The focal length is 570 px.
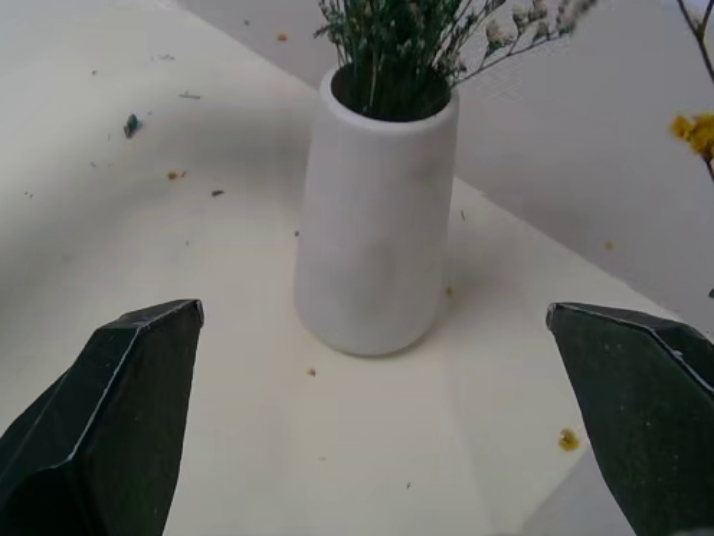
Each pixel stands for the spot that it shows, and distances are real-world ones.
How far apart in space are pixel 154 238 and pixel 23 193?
3.99 inches

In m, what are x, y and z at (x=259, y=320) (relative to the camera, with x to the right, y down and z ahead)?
(-0.055, 0.030, 0.321)

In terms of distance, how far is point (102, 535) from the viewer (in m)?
0.061

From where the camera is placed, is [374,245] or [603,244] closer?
[374,245]

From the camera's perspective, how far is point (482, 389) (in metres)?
0.306

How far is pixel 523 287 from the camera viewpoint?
1.171 ft

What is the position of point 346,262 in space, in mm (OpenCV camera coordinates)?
(-5, -3, 280)

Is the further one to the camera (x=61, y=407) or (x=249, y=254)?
(x=249, y=254)

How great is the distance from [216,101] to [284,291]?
206 mm

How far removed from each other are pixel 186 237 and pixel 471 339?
18.7 centimetres

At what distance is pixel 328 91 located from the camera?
0.239 metres

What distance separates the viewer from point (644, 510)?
77 mm

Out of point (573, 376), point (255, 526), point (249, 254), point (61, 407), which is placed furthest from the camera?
point (249, 254)

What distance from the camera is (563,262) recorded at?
374 millimetres

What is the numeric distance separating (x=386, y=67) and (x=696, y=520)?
0.654 feet

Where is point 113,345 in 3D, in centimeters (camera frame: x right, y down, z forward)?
(-3.1, 1.0, 7.1)

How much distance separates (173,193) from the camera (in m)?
0.383

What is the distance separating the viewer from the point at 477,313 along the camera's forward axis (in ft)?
1.118

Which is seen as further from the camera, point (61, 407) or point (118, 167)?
point (118, 167)

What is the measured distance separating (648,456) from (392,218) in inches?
7.55

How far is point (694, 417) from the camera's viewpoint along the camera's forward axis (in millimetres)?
69

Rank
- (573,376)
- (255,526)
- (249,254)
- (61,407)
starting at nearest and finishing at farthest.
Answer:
1. (61,407)
2. (573,376)
3. (255,526)
4. (249,254)

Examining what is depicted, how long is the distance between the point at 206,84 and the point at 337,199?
0.274 meters
